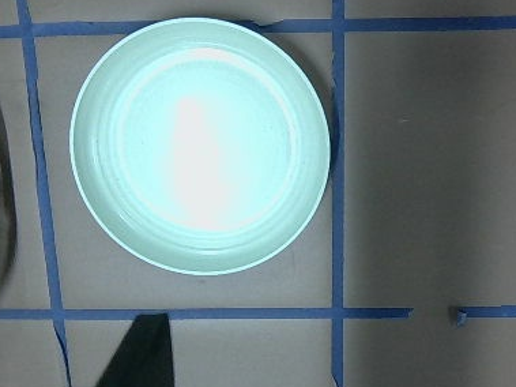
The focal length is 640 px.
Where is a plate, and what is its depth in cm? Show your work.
Pixel: (200, 135)
Endpoints: (70, 146), (328, 146)
Size in the image = 328 - 70 = 258 px
Actual size ≈ 19.5 cm
Distance from the camera = focal length × actual size / size in the image = 640 × 19.5 / 258 = 48.4 cm
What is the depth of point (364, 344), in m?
0.540
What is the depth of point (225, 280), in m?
0.527
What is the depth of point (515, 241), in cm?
51.7
